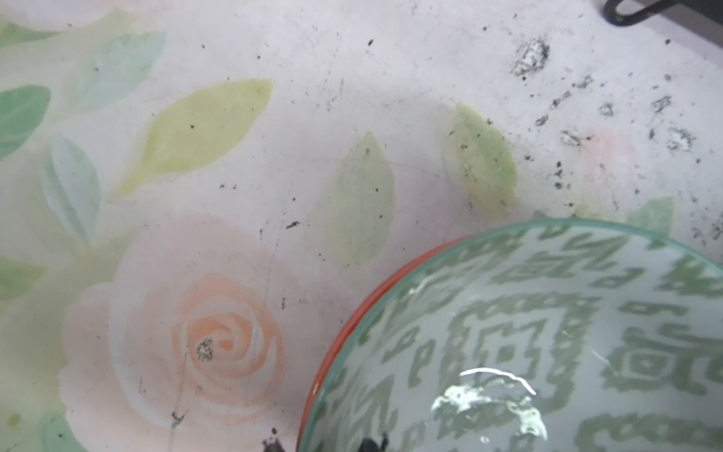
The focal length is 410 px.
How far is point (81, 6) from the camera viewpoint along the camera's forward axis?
0.474 ft

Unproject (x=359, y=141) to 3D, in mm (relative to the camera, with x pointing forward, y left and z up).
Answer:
(160, 2, 30)

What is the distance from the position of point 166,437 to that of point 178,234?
68mm

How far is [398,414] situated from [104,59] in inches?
6.11

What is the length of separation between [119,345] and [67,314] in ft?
0.070

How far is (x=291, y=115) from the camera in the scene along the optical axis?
0.156 meters

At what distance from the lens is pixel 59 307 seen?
0.136 meters

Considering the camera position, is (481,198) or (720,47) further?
(720,47)

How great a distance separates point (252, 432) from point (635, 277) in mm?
127

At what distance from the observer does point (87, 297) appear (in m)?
0.138

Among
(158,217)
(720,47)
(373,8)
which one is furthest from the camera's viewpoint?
(720,47)

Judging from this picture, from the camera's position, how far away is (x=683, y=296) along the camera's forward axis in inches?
4.02

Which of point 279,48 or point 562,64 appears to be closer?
point 279,48

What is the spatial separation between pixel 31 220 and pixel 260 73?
0.097 m

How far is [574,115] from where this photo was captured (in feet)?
0.579

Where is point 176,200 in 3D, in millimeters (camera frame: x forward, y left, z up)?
(146, 69, 9)

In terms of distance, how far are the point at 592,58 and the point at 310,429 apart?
0.177m

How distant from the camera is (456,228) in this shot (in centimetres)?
16.4

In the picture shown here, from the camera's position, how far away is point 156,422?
13.9 cm

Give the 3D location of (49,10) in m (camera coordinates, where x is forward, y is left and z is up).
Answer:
(0.142, 0.116, 0.075)

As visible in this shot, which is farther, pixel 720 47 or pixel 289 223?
pixel 720 47

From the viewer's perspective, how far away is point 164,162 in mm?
146

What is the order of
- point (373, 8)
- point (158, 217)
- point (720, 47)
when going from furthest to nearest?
point (720, 47)
point (373, 8)
point (158, 217)
